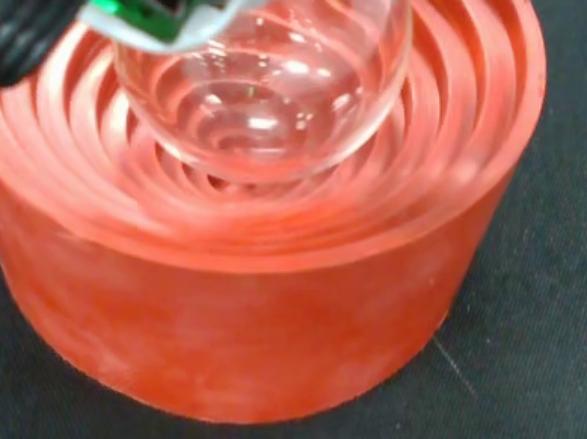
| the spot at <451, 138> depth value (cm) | 15 |
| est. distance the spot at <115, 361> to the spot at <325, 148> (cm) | 5 |
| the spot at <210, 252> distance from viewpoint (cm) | 12 |
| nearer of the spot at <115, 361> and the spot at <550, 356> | spot at <115, 361> |
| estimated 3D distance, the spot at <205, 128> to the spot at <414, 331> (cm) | 5 |
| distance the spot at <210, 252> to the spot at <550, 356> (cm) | 8 |
